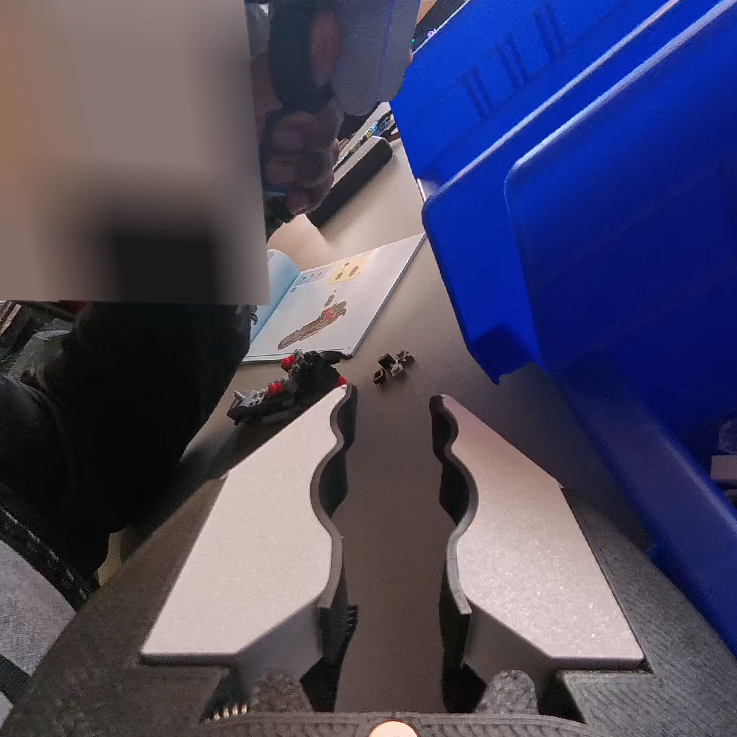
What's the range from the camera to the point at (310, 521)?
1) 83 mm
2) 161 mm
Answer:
1
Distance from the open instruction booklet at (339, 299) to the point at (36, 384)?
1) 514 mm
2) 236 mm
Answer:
2
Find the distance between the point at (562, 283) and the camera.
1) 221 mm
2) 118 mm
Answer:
2
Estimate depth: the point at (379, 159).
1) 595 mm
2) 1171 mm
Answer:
1
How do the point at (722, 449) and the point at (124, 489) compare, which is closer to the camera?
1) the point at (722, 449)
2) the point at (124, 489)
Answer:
1
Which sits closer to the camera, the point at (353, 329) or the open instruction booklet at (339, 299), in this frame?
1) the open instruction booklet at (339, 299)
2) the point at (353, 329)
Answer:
2
